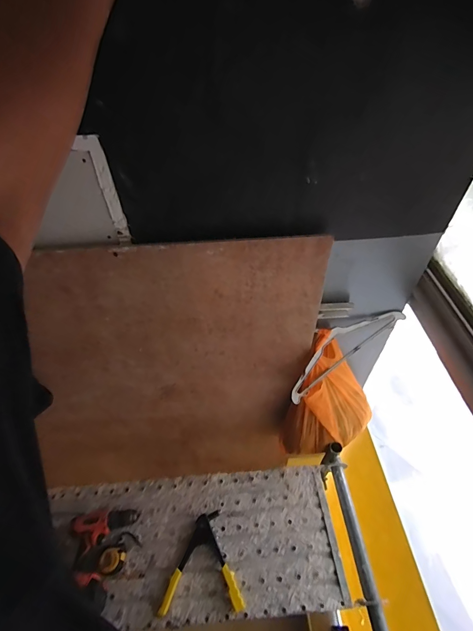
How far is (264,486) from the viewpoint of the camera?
3.530 feet

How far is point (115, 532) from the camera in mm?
983

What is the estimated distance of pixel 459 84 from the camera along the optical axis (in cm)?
57.7

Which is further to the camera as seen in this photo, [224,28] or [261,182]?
[261,182]

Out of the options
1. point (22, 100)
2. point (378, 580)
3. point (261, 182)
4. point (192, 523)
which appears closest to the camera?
point (22, 100)

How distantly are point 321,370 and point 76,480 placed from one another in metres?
1.193

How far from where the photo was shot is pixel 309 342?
969 mm

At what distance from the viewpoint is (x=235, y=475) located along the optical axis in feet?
3.627

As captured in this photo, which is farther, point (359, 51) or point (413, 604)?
point (413, 604)

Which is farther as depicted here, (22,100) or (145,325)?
(145,325)

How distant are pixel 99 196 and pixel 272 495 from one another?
0.991 metres

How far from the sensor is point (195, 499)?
41.47 inches

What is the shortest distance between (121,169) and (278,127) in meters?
0.300

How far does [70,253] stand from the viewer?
713 mm

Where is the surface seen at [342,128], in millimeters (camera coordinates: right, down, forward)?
(191, -337, 611)

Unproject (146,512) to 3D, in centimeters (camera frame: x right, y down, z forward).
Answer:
(-28.9, 63.2, 103.7)

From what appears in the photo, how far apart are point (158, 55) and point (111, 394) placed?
0.930m

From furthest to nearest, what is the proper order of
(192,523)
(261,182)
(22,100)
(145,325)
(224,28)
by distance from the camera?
(192,523) → (145,325) → (261,182) → (224,28) → (22,100)

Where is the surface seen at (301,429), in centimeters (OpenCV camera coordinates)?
(22.4, 39.5, 112.8)

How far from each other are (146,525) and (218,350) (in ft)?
1.964

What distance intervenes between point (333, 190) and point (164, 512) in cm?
104.6

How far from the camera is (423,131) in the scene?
0.633m

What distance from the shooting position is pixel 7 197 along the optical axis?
186 millimetres
